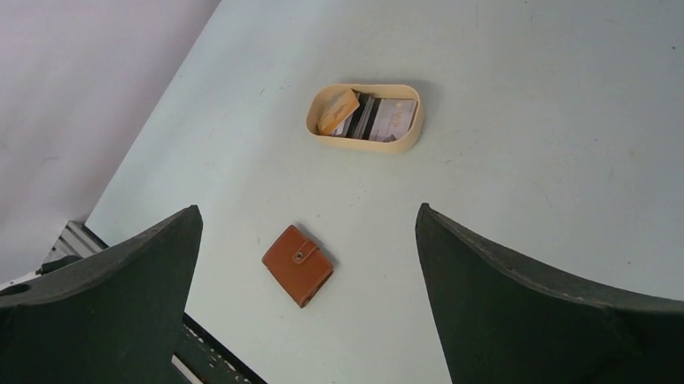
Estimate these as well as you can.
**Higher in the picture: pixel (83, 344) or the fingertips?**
the fingertips

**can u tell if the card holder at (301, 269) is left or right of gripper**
left

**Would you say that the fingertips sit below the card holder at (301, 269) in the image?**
no

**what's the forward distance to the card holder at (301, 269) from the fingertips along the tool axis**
162 mm

